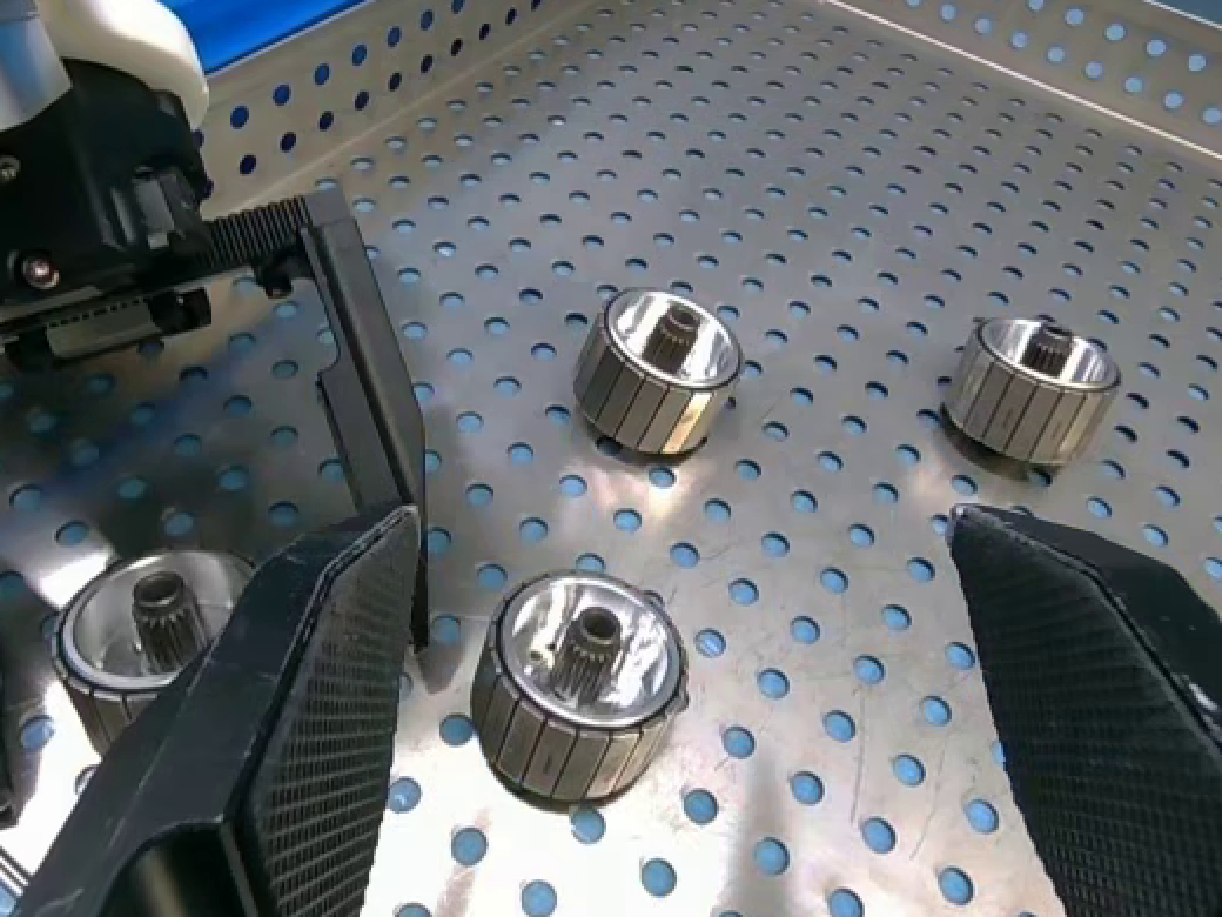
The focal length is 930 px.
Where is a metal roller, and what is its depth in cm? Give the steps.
Location: (659, 365)
Opposite edges: (620, 442), (691, 301)
Apparent span = √((691 - 620)² + (442 - 301)²) = 158 px
True span ≈ 3.8 cm
Distance = focal length × true span / apparent span = 930 × 3.8 / 158 = 22.4 cm
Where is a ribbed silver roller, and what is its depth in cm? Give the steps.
Location: (579, 685)
Opposite edges: (579, 572), (579, 800)
Apparent span = 800 - 572 = 228 px
True span ≈ 4.1 cm
Distance = focal length × true span / apparent span = 930 × 4.1 / 228 = 16.7 cm
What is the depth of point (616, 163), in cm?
29.2
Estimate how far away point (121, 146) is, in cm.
14.2
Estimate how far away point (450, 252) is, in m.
0.261
